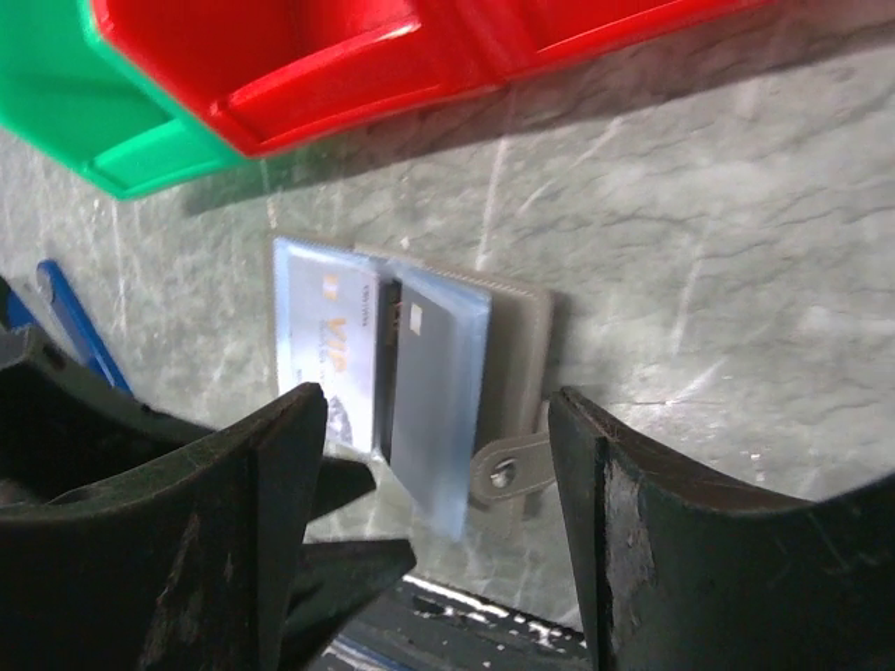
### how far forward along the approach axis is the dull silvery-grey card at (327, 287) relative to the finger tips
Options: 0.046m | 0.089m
0.089m

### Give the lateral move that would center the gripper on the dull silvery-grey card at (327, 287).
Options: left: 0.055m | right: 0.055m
left: 0.055m

